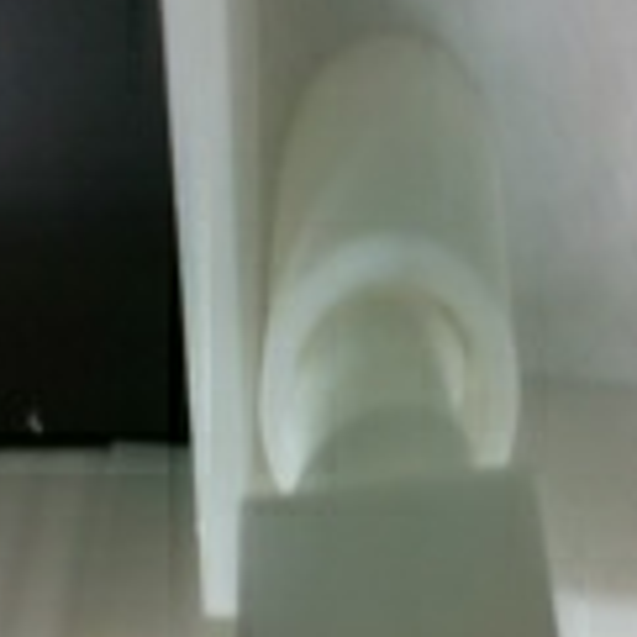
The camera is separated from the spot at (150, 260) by 140 mm.
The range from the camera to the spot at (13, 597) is 145 mm.
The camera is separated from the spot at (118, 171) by 133 mm.
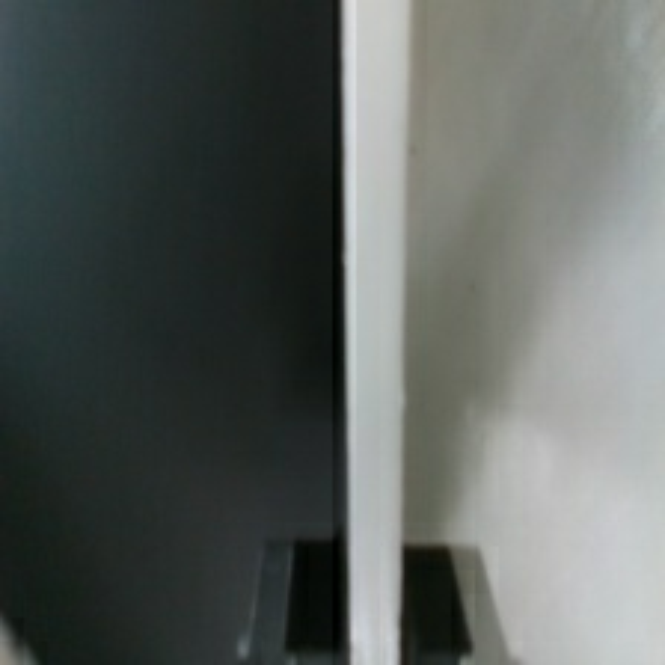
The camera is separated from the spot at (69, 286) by 95 mm.
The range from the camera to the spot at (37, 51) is 86 mm.
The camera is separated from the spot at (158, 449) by 101 mm.
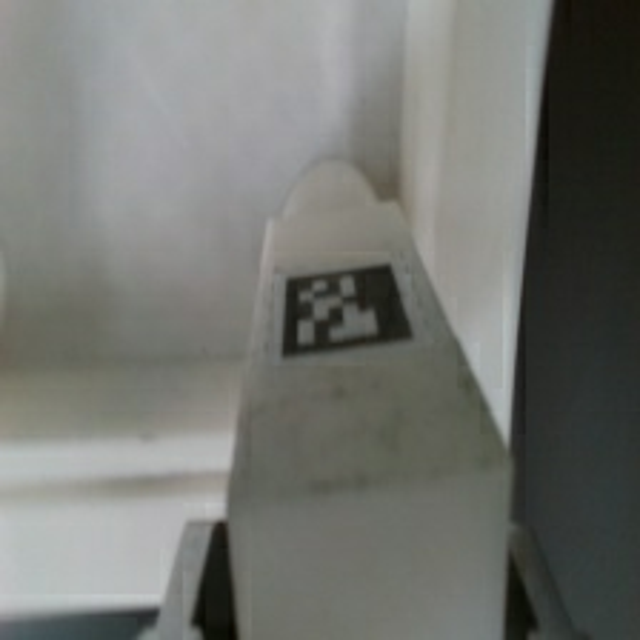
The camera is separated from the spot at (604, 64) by 128 mm.
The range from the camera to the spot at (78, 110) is 129 mm.
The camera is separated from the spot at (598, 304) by 144 mm.
